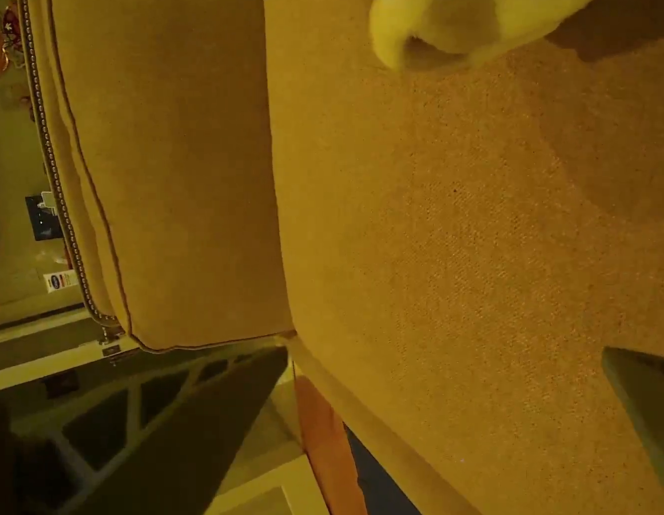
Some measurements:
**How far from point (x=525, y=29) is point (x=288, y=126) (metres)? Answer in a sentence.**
Between point (x=288, y=126) and point (x=525, y=29), the distance is 0.379 m.

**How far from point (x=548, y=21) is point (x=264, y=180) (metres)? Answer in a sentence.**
Between point (x=264, y=180) and point (x=548, y=21), the distance is 0.519 m.

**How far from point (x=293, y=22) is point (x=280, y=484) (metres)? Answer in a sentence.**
Between point (x=280, y=484) and point (x=293, y=22), the distance is 3.348 m.

